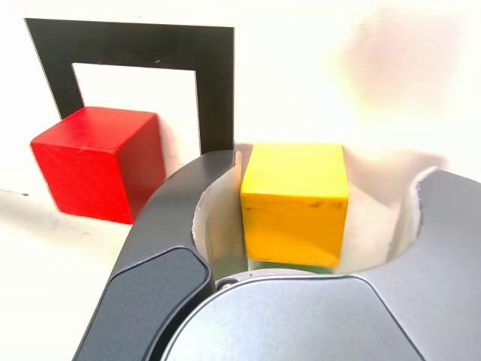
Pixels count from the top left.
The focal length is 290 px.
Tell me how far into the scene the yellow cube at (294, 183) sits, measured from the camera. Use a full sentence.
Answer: The yellow cube at (294, 183) has a depth from the camera of 11.2 centimeters.
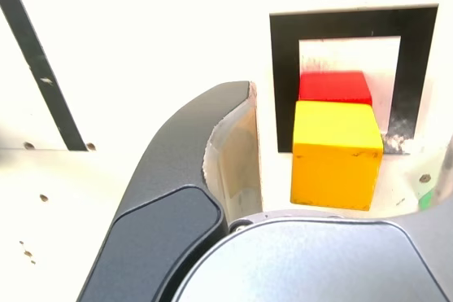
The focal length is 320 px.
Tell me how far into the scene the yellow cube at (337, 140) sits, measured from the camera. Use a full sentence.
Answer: The yellow cube at (337, 140) has a depth from the camera of 14.7 centimeters.
